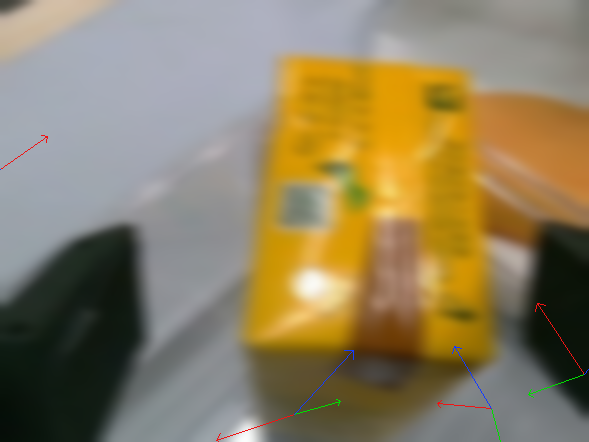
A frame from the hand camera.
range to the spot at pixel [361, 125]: 11.3 cm
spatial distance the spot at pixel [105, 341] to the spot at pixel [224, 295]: 13.4 cm
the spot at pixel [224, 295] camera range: 21.5 cm
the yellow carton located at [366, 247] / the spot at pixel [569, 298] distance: 3.4 cm
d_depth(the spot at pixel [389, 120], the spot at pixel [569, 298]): 2.8 cm
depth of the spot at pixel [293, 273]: 9.9 cm
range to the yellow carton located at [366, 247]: 10.1 cm
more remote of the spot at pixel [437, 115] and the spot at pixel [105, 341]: the spot at pixel [437, 115]
